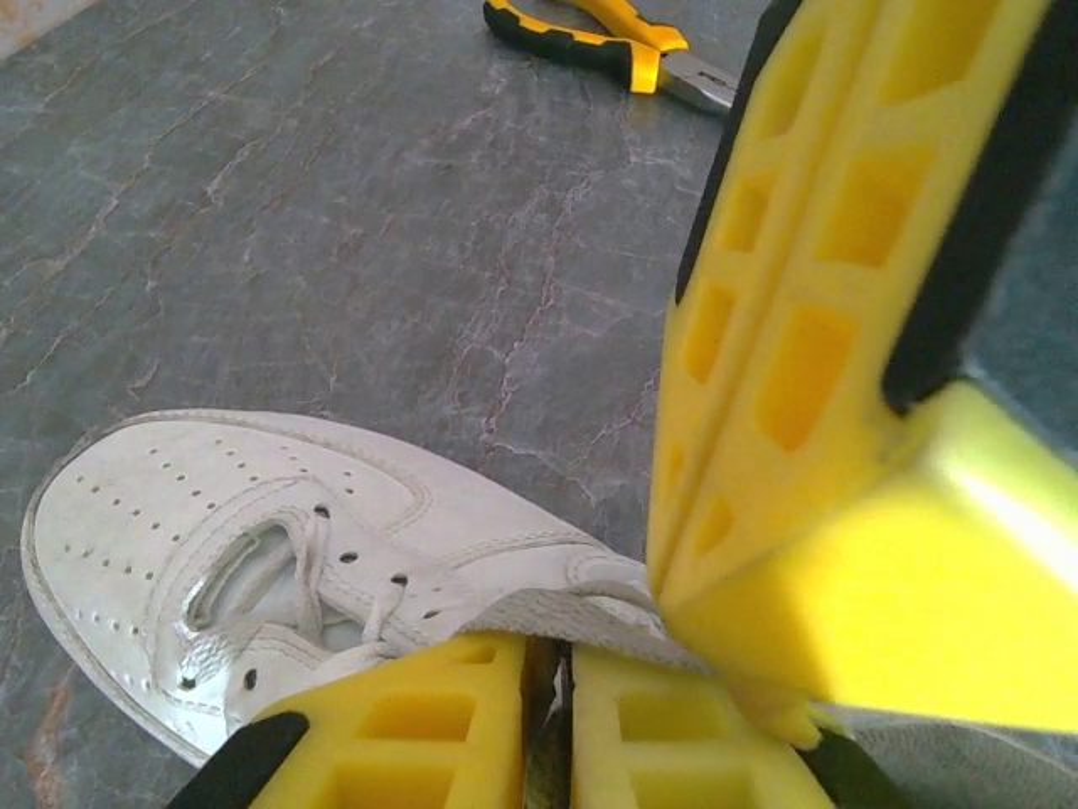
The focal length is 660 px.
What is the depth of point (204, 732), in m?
0.132
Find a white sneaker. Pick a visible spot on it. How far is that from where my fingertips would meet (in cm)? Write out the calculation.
Where the fingertips would meet: pixel (539, 651), depth ≈ 9.4 cm
White sneaker: pixel (223, 563), depth ≈ 13.6 cm
Ahead = object depth - fingertip depth = 13.6 - 9.4 = 4.2 cm
Right of the fingertips ≈ -6.5 cm
Down from the fingertips ≈ -0.2 cm
Total distance = √(ahead² + right² + down²) = √(4.2² + (-6.5)² + (-0.2)²) = 7.7 cm
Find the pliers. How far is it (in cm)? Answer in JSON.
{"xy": [645, 58], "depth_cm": 29.4}
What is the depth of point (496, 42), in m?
0.327
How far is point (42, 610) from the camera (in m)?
0.158
